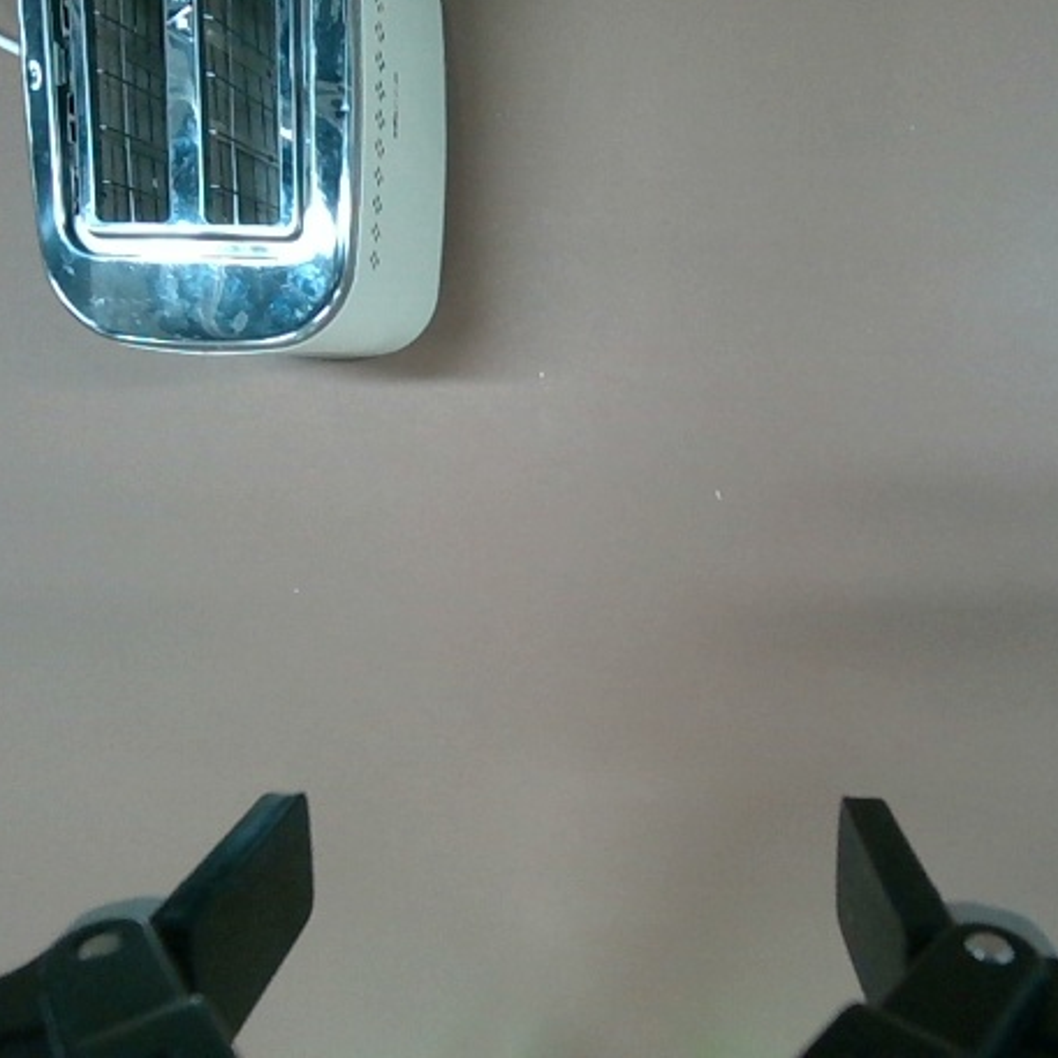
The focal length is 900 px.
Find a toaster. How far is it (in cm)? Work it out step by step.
Pixel: (239, 109)
Edges: (31, 151), (445, 151)
Apparent span = 445 - 31 = 414 px
Actual span: about 20.8 cm
Distance from the camera = focal length * actual span / apparent span = 900 * 20.8 / 414 = 45.2 cm
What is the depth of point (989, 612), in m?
0.592
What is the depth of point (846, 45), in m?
0.545
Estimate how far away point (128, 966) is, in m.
0.105
